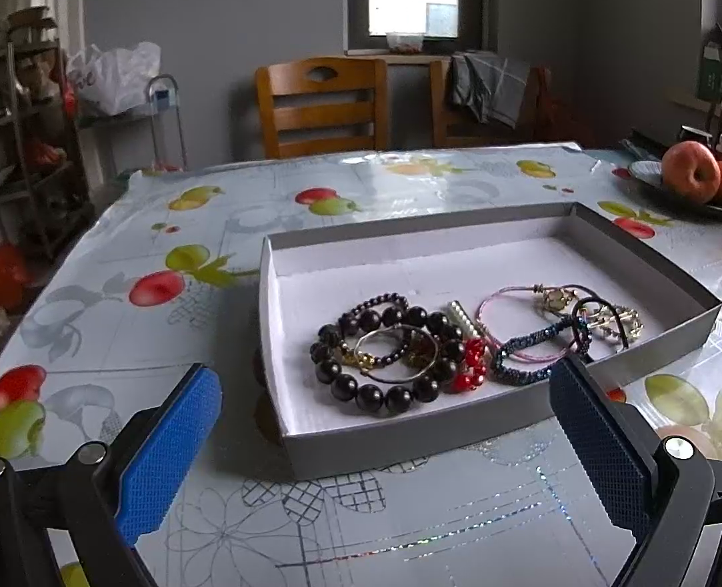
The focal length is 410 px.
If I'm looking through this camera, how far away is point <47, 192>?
184.0 centimetres
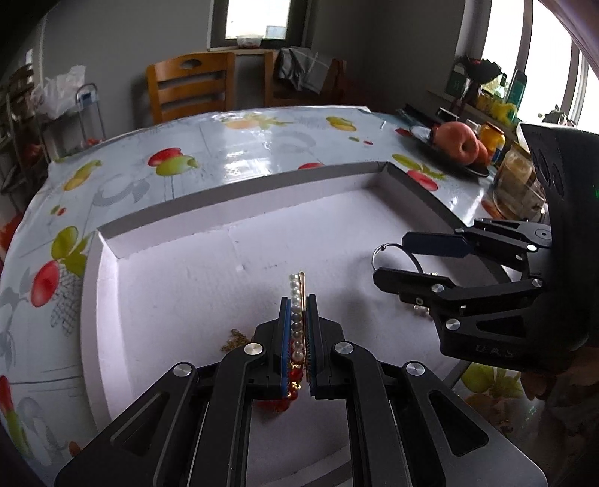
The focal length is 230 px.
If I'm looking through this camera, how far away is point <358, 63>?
103.0 centimetres
